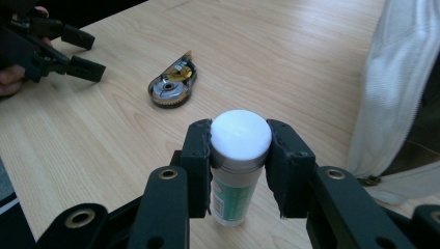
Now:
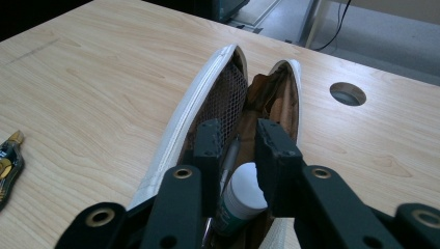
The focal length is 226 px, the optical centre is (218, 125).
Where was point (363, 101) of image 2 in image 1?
out of view
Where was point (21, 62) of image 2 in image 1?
[175, 10]
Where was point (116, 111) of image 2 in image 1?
[264, 48]
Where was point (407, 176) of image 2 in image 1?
out of view
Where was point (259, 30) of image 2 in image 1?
hidden
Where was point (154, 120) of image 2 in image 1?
[300, 57]
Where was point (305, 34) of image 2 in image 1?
hidden
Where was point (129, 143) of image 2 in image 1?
[281, 71]
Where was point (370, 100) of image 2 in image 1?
out of view
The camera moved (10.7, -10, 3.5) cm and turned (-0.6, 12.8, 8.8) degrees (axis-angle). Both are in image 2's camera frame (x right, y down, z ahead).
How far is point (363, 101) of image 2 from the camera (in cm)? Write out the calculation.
Match in image 1: out of view, so can't triangulate
Estimated depth ≈ 31.4 cm
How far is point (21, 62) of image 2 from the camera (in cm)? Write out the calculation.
Match in image 1: (175, 10)
Lens distortion: small
With the camera's turn undone = (175, 10) rotated by (0.6, -12.8, -8.8) degrees = (100, 10)
Disparity in x = 100 - 21 = 79 px
Pixels from centre = 100 - 218 = -118 px
Depth = (focal length × move right - pixels from centre × move ahead) / disparity = (226 × 10.7 - (-118) × 3.5) / 79 = (2418.2 - (-413)) / 79 = 2831.2 / 79 = 35.8 cm
